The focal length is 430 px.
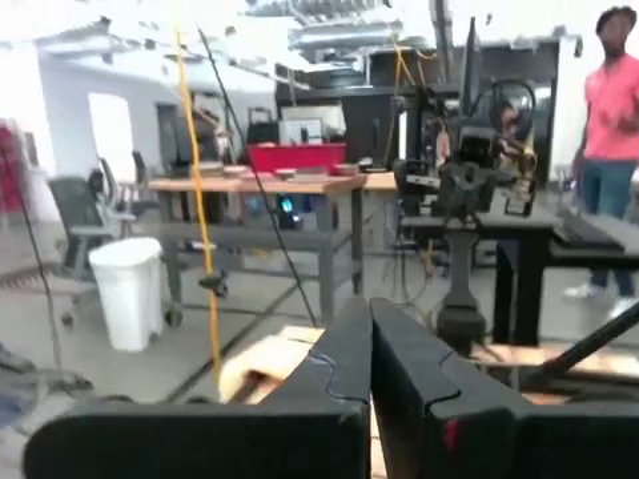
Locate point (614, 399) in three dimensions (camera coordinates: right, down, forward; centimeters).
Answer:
(47.8, 26.0, 67.5)

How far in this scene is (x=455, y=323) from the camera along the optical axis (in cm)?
76.3

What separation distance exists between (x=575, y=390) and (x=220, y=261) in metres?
2.62

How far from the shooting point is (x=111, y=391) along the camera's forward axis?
224.9cm

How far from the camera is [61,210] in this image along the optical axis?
3116 millimetres

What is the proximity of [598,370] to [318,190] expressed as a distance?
1.69m

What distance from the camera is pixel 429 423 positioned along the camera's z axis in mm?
61

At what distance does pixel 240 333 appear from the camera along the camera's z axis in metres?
2.87

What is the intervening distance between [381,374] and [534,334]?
129.3cm

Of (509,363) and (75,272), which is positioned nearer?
(509,363)

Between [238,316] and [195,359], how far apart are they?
2.056 feet

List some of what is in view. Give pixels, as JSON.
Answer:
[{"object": "person", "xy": [613, 133]}]

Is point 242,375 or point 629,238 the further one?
point 629,238

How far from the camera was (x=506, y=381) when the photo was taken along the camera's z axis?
30.57 inches

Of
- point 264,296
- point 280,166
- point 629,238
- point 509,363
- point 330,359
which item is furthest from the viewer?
point 264,296

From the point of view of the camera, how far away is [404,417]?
7.4 cm

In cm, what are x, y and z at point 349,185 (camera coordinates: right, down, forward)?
(17.9, -31.9, 256.2)

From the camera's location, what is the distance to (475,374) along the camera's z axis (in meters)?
0.07
